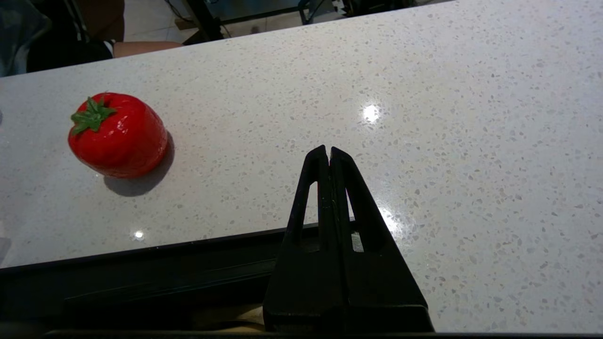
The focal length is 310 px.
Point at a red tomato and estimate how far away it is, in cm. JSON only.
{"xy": [117, 134], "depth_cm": 24.8}
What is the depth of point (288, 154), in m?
0.28
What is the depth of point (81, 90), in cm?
37.3
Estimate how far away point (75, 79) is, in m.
0.39
